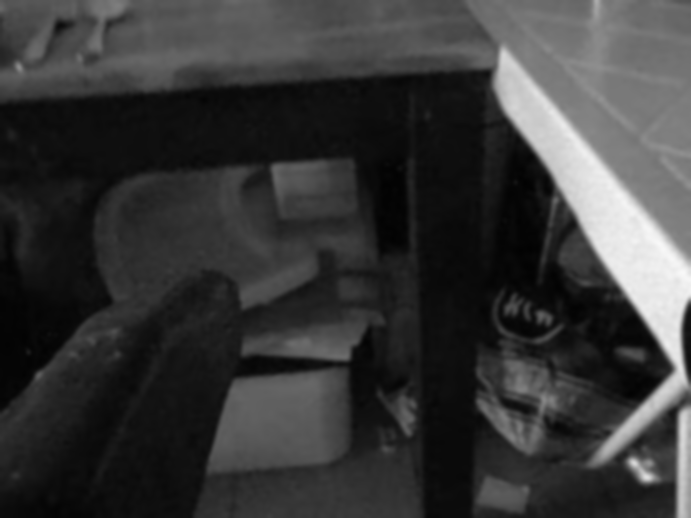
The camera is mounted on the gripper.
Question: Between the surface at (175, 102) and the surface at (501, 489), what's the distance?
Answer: I get 29.9 inches.

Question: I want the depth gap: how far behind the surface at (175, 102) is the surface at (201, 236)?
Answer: It's 21.8 inches farther away.

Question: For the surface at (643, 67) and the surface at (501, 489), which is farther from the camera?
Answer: The surface at (501, 489), I'd say.

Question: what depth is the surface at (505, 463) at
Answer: About 42.2 inches.

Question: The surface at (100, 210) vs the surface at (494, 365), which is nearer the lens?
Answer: The surface at (494, 365), it seems.

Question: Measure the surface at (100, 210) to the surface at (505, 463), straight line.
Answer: 29.6 inches

